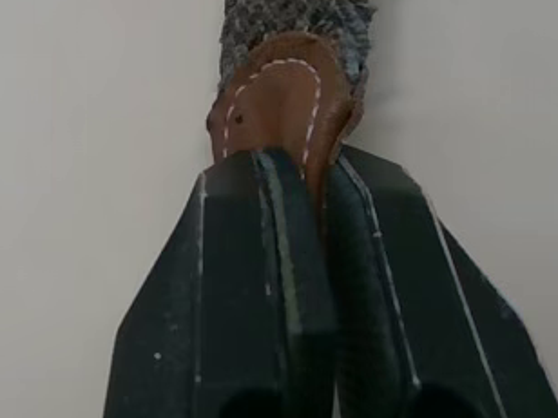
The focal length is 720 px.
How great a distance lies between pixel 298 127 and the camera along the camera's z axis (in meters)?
0.090

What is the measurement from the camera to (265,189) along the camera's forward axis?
74 millimetres

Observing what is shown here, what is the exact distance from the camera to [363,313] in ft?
0.228

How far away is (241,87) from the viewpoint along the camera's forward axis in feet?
0.319

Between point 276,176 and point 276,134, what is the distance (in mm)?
18

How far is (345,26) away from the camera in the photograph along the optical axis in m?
0.102

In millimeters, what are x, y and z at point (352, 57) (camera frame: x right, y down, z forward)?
(10, -21, 99)

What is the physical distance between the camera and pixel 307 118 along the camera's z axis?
0.090m

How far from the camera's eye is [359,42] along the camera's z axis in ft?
0.331

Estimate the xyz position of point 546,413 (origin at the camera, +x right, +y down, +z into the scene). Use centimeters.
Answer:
(2.2, 1.7, 6.0)

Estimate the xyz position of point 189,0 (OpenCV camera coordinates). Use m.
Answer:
(-0.016, -0.036, 0.122)

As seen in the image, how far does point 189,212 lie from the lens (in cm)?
7.2

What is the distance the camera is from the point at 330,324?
0.204 feet
